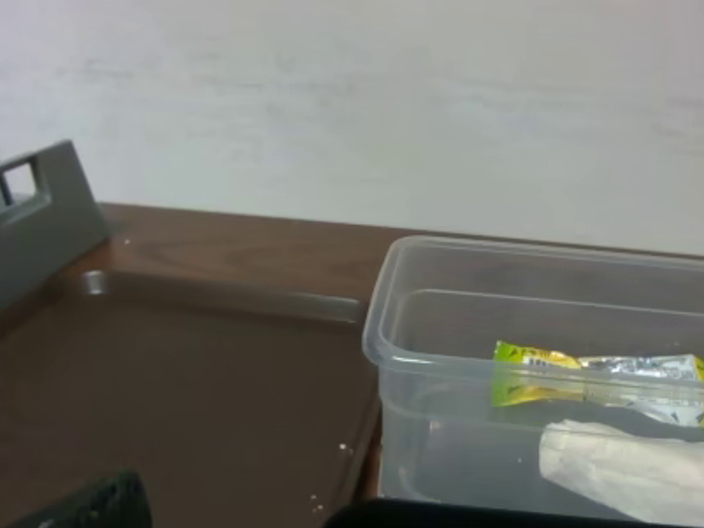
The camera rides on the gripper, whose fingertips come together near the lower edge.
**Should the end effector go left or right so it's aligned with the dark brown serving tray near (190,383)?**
The dark brown serving tray near (190,383)? left.

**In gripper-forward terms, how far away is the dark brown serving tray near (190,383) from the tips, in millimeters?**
Still 251 mm.

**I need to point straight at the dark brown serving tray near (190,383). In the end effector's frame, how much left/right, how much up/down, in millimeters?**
It's 155 mm left and 128 mm down in the gripper's frame.

